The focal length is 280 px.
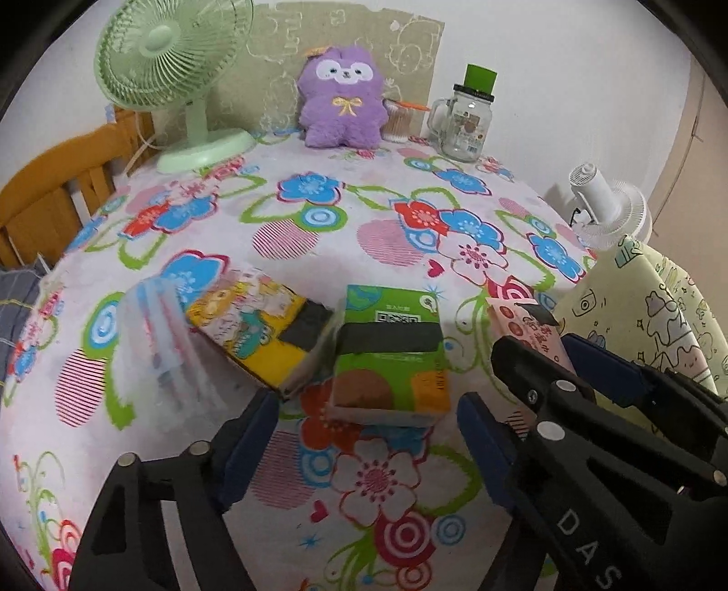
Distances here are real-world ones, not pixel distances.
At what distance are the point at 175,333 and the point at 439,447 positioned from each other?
0.496 ft

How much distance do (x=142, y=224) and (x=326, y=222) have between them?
20.4 cm

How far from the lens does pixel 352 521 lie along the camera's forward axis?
10.1 cm

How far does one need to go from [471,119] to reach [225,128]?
0.431 metres

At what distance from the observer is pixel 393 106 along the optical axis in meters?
0.384

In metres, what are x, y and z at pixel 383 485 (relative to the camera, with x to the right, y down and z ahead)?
(0.008, 0.078, 0.113)

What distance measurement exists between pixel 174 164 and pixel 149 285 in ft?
0.978

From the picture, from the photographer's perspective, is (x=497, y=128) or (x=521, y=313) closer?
(x=521, y=313)

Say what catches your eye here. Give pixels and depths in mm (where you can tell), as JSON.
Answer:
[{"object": "white fan", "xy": [605, 205]}, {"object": "yellow cartoon pack", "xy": [260, 328], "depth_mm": 130}, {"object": "green desk fan", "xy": [173, 77]}, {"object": "floral tablecloth", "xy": [319, 218], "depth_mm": 238}, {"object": "green tissue pack", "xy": [391, 355], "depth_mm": 130}, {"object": "cotton-swab jar", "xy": [398, 121], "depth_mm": 404}]

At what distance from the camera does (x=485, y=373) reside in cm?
15.8

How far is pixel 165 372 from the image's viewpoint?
11.1 centimetres

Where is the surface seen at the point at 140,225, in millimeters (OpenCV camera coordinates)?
(-239, -97, 213)

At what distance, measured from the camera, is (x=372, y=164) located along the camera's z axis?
342 mm

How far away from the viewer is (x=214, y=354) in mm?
142

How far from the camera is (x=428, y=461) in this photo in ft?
0.402

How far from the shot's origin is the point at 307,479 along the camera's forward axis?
111 mm

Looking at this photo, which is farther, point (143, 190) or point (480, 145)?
point (480, 145)
